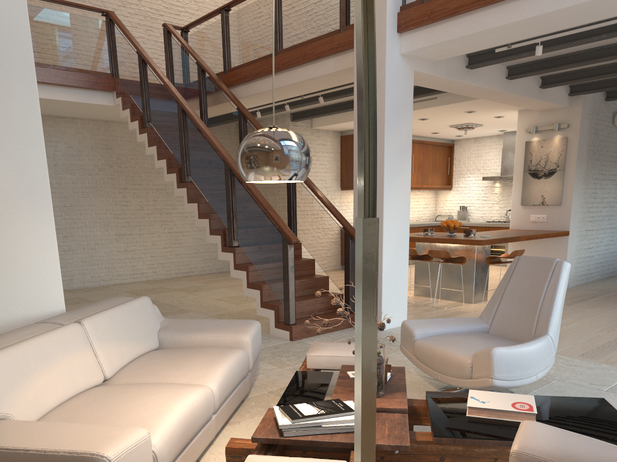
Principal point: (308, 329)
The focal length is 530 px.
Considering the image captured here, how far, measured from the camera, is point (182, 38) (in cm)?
790

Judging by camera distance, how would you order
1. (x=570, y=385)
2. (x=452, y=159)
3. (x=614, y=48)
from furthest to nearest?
1. (x=452, y=159)
2. (x=614, y=48)
3. (x=570, y=385)

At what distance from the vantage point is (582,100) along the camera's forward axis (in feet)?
25.5

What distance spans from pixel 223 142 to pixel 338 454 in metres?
6.06

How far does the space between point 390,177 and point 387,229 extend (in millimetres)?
538

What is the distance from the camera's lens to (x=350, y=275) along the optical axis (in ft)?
19.6

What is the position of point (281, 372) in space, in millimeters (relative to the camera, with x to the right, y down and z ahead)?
(-234, 371, 4491)

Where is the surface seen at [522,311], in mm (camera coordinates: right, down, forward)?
(1547, -126, 3793)

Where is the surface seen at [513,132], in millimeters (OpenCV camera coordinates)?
(4316, -4132, 11050)

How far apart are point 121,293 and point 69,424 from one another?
22.4 feet

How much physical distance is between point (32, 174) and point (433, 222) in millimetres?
10082

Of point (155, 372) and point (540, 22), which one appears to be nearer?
point (155, 372)

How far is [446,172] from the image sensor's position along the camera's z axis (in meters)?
12.6

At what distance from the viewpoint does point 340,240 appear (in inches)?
238

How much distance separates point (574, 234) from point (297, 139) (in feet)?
24.8

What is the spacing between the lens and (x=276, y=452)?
7.96 feet

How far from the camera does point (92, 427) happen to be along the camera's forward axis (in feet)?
7.30

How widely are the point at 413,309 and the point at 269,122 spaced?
17.7ft

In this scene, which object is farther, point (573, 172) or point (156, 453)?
point (573, 172)

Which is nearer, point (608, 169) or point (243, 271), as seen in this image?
point (243, 271)

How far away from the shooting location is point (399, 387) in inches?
116

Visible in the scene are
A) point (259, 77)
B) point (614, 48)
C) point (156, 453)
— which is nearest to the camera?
point (156, 453)

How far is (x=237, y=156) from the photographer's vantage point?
218 cm
